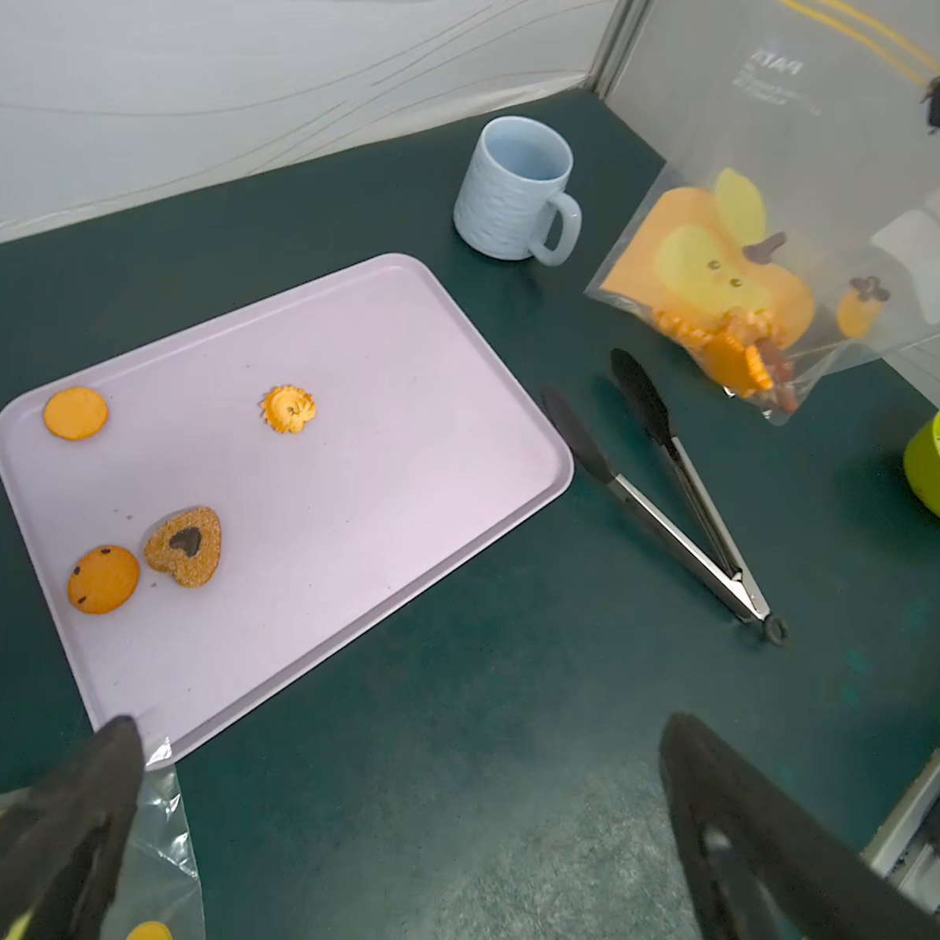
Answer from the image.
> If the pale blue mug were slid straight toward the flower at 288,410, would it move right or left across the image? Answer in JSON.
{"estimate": "left"}
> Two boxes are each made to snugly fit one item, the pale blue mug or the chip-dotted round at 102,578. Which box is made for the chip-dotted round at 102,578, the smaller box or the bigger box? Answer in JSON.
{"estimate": "the smaller box"}
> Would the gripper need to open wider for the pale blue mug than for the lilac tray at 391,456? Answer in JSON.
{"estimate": "no"}
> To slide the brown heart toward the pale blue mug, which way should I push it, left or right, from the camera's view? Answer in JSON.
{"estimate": "right"}
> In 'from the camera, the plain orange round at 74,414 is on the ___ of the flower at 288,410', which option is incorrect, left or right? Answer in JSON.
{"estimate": "right"}
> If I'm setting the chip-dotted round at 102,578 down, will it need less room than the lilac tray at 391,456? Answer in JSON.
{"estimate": "yes"}
